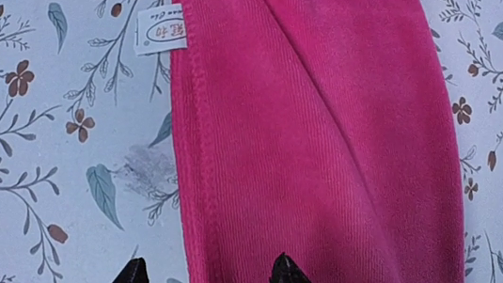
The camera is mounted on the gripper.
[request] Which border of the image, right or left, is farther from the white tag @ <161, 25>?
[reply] right
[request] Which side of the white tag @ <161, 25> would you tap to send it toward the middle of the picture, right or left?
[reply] left
